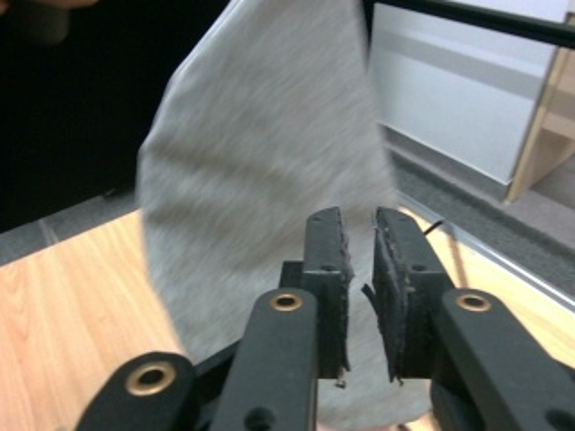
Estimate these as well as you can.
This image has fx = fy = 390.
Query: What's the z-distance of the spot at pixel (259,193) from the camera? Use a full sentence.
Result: The camera sees the spot at pixel (259,193) at a depth of 12.0 cm.
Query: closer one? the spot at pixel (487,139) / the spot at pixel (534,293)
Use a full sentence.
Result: The nearer to the camera, of the spot at pixel (487,139) and the spot at pixel (534,293), is the spot at pixel (534,293).
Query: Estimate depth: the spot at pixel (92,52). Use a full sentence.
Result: The spot at pixel (92,52) has a depth from the camera of 120.1 cm.
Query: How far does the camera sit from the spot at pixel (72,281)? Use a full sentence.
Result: From where the picture was taken, the spot at pixel (72,281) is about 50.1 cm away.
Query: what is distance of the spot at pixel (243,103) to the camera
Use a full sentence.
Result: Measured from the camera, the spot at pixel (243,103) is 11.2 cm away.
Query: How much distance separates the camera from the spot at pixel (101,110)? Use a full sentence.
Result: The spot at pixel (101,110) appears at a camera distance of 132.9 cm.
